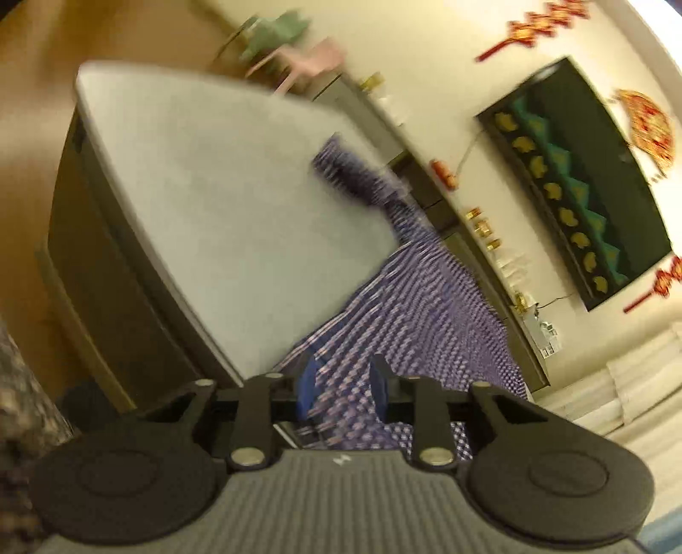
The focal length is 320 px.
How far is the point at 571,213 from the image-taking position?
4.632ft

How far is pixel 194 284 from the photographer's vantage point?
211 mm

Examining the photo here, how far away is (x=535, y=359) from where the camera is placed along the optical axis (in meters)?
1.57

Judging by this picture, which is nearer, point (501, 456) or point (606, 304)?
point (501, 456)

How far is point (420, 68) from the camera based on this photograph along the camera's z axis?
1607 mm

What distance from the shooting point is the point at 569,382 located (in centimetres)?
176.4

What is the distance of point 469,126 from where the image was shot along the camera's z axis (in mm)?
1616

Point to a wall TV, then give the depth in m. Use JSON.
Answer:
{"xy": [588, 188], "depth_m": 1.307}

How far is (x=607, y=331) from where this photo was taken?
1526 mm

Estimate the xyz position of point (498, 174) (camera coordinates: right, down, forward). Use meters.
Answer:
(0.904, -0.645, 1.632)

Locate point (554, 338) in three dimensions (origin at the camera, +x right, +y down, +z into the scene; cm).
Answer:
(134.9, 35.2, 170.3)

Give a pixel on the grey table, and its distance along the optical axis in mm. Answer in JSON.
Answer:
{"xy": [222, 205], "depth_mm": 273}

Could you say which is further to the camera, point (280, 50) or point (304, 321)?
point (280, 50)

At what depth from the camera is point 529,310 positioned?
1720mm

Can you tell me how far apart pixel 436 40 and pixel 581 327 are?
2.05m

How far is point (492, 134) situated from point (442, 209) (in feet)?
1.78

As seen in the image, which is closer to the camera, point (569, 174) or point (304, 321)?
point (304, 321)

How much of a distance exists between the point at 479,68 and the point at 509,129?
17.92 inches

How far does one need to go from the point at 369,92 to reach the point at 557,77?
1163 mm
